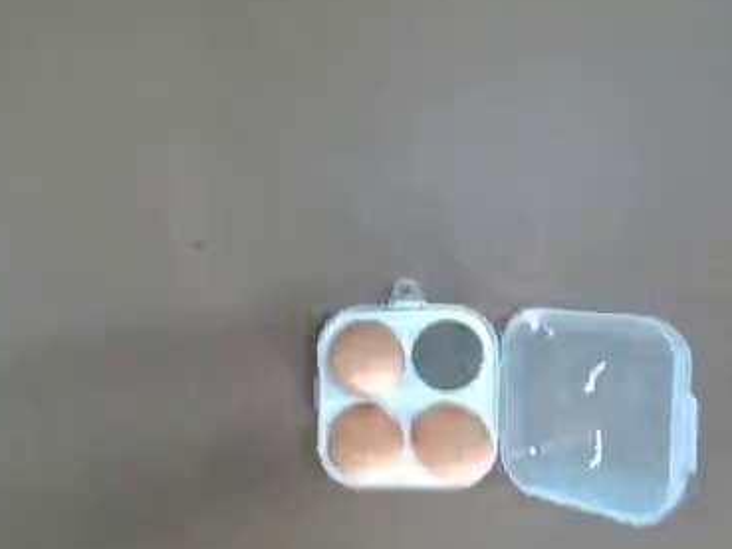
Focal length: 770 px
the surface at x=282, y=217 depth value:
46 cm.
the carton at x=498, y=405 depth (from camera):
43 cm.
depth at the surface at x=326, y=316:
46 cm.
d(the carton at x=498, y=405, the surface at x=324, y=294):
12 cm.
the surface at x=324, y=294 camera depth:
46 cm.
